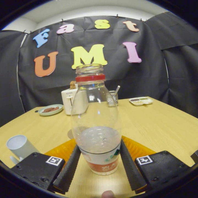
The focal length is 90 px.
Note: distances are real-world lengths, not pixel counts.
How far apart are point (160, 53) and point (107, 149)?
1164mm

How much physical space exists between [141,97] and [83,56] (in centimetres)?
69.1

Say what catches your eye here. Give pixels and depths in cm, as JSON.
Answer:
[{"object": "counter", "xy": [162, 123], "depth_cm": 29.9}]

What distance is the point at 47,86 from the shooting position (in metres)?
0.826

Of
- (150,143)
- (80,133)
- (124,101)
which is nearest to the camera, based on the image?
(80,133)

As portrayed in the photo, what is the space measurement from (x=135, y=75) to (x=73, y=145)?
85.8cm

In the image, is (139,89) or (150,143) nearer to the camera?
(150,143)

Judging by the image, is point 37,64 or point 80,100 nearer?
point 80,100

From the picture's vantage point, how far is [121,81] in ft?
2.656

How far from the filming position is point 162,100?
0.839 meters

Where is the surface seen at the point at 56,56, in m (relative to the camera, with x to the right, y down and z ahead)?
(-0.457, -0.524, 0.790)

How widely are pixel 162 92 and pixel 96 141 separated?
101.9cm

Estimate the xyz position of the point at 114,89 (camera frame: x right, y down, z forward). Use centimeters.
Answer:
(14.0, -9.8, 82.1)

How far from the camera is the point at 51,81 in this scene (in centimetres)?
82.0

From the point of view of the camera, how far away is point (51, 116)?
52.0 centimetres

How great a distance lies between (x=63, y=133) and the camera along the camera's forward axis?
13.04 inches

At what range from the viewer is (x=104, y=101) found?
0.094 metres

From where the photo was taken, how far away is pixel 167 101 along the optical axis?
2.762 feet
